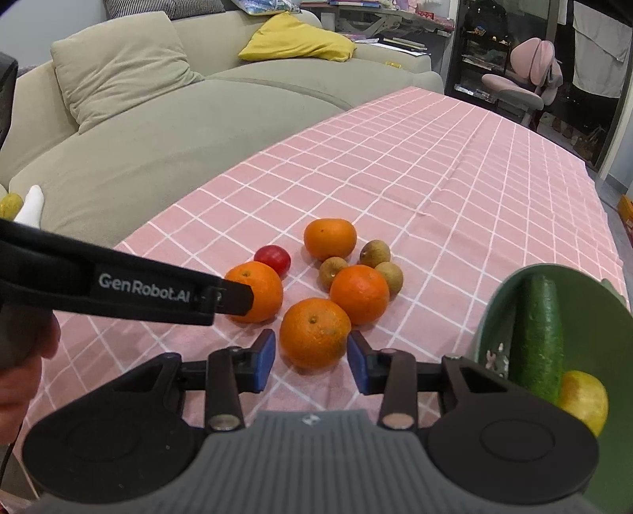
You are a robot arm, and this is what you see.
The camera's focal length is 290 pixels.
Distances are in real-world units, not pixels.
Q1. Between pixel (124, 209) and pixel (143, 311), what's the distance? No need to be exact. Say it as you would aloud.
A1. three hundred eighteen millimetres

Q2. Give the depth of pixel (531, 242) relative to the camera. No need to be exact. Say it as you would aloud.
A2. two hundred eighty-seven millimetres

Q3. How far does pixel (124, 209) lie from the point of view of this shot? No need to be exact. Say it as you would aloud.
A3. three hundred seventeen millimetres

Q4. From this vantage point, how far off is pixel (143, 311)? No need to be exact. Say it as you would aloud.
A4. seventy-eight millimetres

